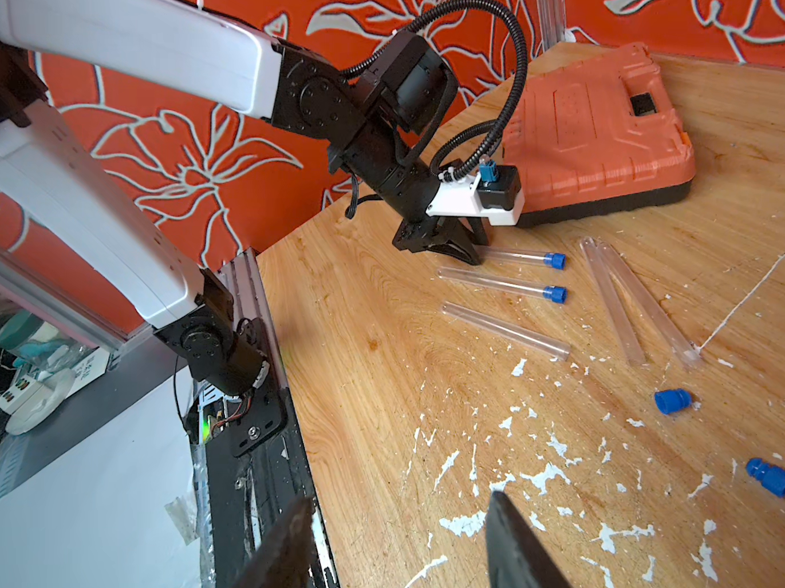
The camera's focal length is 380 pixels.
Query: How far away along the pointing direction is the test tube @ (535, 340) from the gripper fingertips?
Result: Approximately 0.257 m.
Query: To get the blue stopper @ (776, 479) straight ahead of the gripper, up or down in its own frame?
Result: Down.
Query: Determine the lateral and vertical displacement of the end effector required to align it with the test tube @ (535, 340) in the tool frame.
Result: Right by 0.130 m, down by 0.117 m.
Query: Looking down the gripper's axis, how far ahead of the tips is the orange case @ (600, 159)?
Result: Approximately 0.382 m.
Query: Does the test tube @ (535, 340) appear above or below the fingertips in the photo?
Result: Above.
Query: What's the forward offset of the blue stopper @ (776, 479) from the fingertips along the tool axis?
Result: Approximately 0.109 m.
